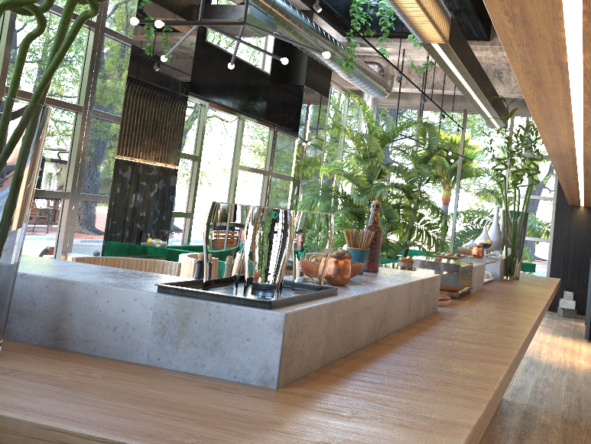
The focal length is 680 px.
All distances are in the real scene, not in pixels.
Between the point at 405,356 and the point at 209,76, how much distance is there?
704cm

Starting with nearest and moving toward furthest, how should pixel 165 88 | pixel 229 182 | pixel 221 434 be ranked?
pixel 221 434 → pixel 165 88 → pixel 229 182

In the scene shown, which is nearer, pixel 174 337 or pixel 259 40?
pixel 174 337

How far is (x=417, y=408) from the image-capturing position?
4.42ft

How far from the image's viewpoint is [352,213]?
1015 cm

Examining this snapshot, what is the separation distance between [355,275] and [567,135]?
7.72ft

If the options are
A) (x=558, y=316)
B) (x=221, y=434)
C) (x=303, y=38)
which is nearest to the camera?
(x=221, y=434)

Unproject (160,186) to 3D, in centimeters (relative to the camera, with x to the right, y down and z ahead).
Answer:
(-138, -38, 732)

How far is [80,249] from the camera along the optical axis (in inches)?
265

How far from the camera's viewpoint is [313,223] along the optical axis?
1.71 metres

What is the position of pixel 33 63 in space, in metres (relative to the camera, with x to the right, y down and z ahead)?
(-2.25, -1.38, 6.17)

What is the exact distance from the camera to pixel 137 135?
6855 mm

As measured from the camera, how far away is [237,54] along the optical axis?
358 inches

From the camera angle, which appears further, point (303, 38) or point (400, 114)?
point (400, 114)

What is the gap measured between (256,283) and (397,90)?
12.3 metres

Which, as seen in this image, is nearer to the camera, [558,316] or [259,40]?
[259,40]

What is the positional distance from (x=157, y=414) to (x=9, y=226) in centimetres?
54

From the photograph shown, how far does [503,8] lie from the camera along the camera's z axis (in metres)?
1.79

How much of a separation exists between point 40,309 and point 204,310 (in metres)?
0.41

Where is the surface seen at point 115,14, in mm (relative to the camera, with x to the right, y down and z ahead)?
(-1721, -1990, 6685)

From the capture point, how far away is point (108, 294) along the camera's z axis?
159cm

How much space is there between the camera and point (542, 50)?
7.06 feet

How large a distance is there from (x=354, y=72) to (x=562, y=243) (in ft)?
17.7
